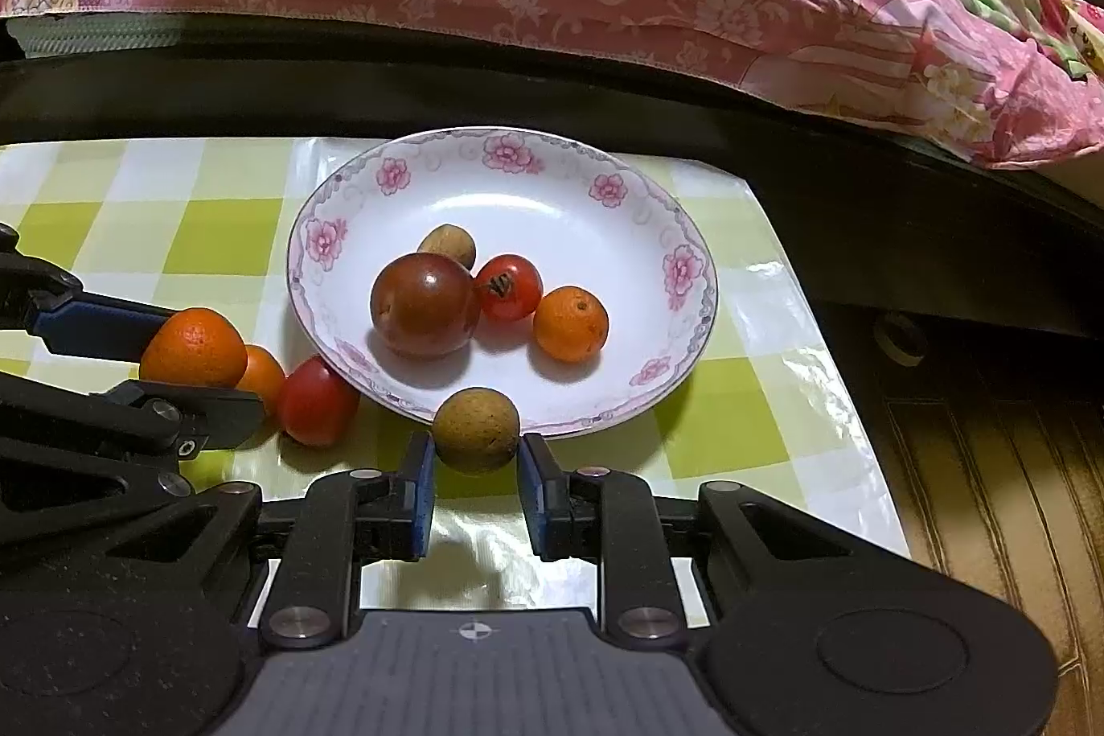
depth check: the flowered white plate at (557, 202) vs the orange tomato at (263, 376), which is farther The flowered white plate
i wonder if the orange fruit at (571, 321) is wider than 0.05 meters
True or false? False
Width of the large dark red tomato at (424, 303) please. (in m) Approximately 0.040 meters
